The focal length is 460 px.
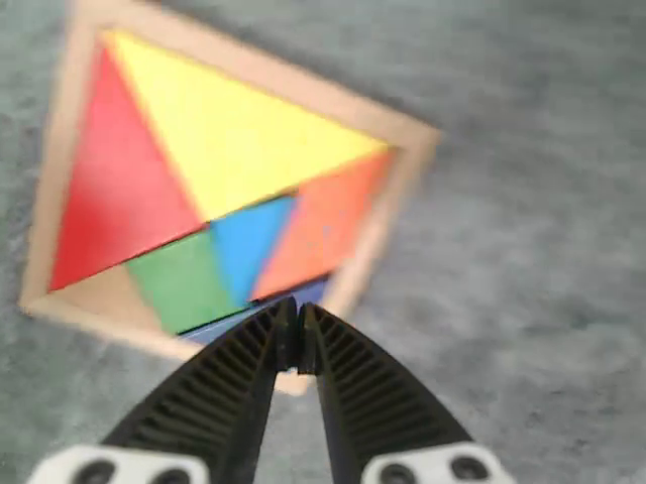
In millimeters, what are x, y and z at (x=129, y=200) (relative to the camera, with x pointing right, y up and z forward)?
(-72, 14, 175)

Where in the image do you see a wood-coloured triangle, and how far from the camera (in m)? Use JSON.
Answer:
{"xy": [96, 296], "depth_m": 0.194}

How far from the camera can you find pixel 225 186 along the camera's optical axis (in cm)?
17.0

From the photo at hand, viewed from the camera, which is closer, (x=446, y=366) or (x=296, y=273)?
(x=296, y=273)

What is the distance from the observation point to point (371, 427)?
0.279ft

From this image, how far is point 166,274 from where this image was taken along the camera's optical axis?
187 mm

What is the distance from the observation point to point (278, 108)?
0.519 feet

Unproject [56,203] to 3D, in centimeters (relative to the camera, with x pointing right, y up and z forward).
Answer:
(-10.2, 1.3, 17.9)

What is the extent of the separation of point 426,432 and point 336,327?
0.125ft

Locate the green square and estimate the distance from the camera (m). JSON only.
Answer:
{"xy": [183, 283], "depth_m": 0.188}

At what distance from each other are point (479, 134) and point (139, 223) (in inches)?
5.16

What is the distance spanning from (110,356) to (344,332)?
0.14 metres

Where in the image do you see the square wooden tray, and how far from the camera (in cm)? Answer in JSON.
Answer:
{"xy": [57, 171], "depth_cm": 17.4}

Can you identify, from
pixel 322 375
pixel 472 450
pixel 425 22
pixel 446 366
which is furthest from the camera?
pixel 446 366

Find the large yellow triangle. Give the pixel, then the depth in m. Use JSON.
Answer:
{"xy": [227, 141], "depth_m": 0.164}

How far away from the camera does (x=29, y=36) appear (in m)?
0.16

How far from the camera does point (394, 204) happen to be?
169 millimetres

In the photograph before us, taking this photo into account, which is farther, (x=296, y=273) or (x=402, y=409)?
(x=296, y=273)

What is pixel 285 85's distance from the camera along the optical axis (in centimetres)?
15.4

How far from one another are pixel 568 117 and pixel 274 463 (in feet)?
0.66

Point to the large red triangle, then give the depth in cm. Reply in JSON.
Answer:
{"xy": [116, 193], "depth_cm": 17.5}

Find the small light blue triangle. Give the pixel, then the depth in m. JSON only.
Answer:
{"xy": [247, 247], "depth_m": 0.179}

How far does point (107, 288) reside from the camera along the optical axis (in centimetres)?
19.2
